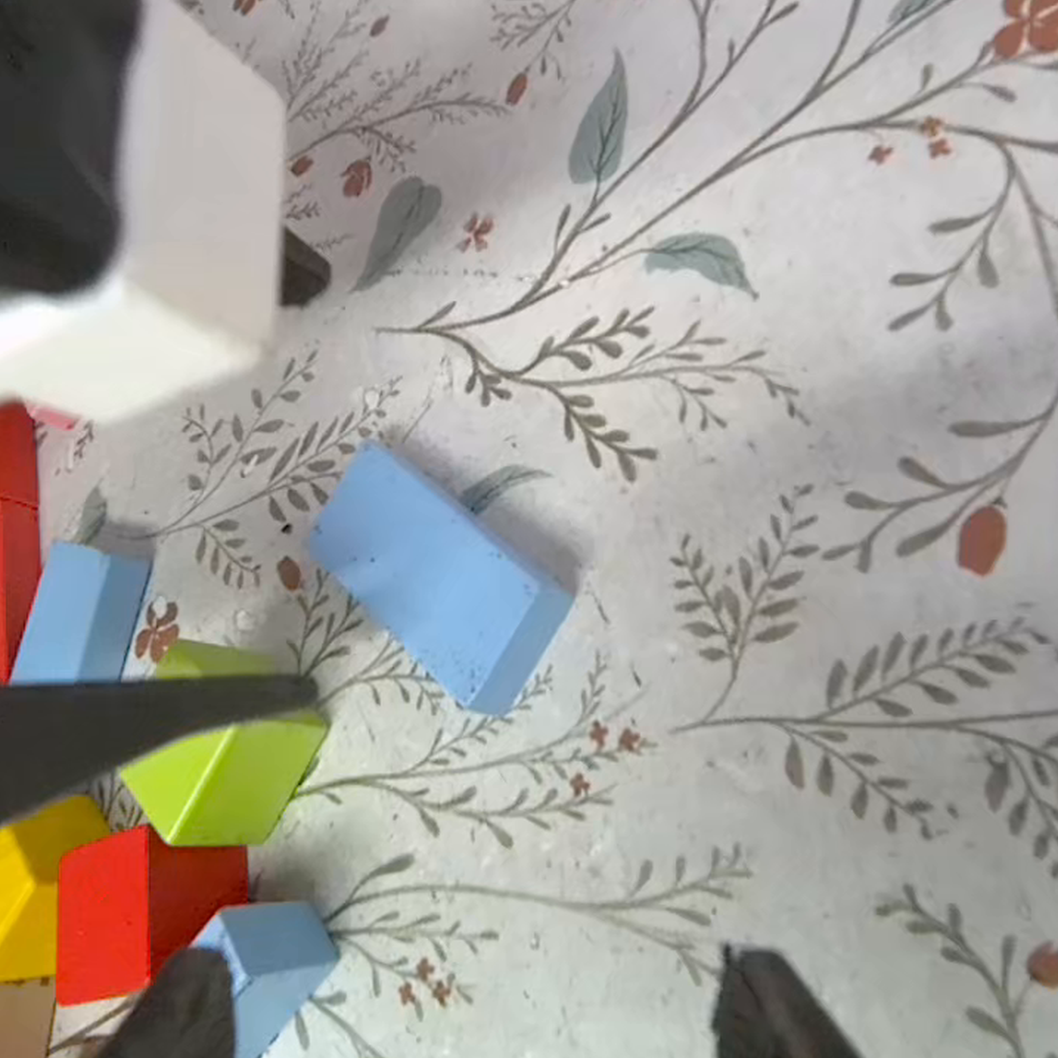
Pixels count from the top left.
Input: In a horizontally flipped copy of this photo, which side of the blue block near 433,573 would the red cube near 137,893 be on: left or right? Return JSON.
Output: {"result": "right"}
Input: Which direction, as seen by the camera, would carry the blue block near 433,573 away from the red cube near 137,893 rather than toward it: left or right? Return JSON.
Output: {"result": "right"}
